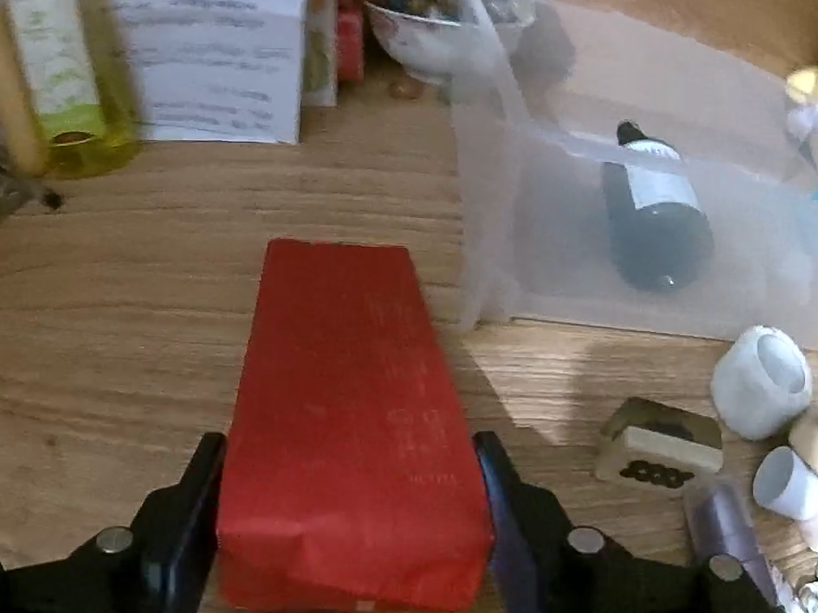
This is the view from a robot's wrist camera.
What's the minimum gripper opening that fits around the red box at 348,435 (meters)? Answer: 0.053m
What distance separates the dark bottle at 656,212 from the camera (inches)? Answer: 4.6in
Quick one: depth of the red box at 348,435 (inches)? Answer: 4.1in
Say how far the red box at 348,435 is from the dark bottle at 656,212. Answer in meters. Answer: 0.102m
